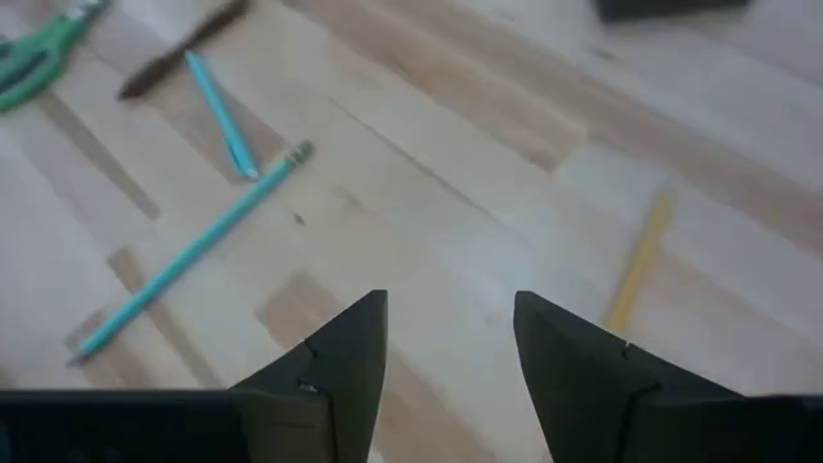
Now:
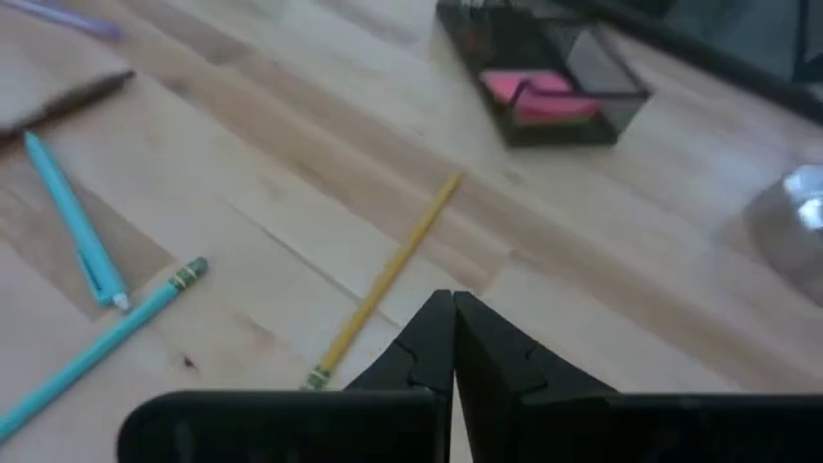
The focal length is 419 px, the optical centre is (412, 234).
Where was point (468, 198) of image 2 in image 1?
[550, 81]
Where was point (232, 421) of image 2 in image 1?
on the gripper
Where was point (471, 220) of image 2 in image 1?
[549, 102]
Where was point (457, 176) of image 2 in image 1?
[541, 59]
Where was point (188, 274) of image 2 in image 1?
[298, 154]
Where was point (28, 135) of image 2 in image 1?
[187, 53]
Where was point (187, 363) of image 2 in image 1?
[298, 220]
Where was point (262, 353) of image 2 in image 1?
[352, 214]
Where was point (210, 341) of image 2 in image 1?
[314, 204]
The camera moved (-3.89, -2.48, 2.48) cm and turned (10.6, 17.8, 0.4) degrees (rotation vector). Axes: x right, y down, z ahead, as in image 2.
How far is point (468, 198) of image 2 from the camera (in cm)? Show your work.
In image 1: (550, 81)
Lens distortion: small
Corrected for the turn = (550, 81) rotated by (-10.6, -17.8, -0.4) degrees = (411, 169)
Parallax in x = 411 − 468 = -57 px
Pixels from centre = 411 − 412 = -1 px
Depth = (focal length × move right − pixels from centre × move ahead) ÷ parallax = (419 × (-3.89) − (-1) × 2.48) ÷ (-57) = (-1629.91 − (-2.48)) ÷ (-57) = -1627.43 ÷ (-57) = 28.6 cm
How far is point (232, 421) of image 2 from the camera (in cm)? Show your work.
In image 1: it moves with the camera, so can't triangulate
Depth ≈ 3.5 cm
